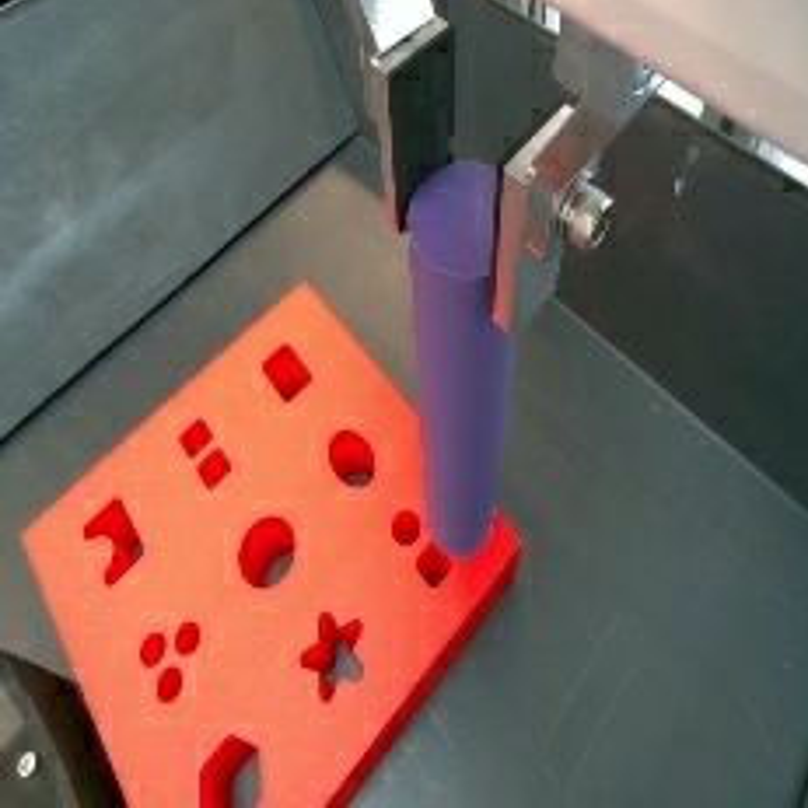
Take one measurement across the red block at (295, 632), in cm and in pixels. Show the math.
Real span ~ 23.2 cm
Edge pixels: (123, 437), (389, 739)
Span in pixels = sqrt((389 - 123)**2 + (739 - 437)**2) = 402 px
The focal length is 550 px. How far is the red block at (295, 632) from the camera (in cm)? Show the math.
Depth = focal length * real span / span in pixels = 550 * 23.2 / 402 = 31.7 cm
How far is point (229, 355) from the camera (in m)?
0.395
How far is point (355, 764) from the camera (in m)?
0.285
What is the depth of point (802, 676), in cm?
34.0
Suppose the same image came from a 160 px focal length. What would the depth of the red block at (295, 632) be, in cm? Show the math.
Depth = focal length * real span / span in pixels = 160 * 23.2 / 402 = 9.2 cm
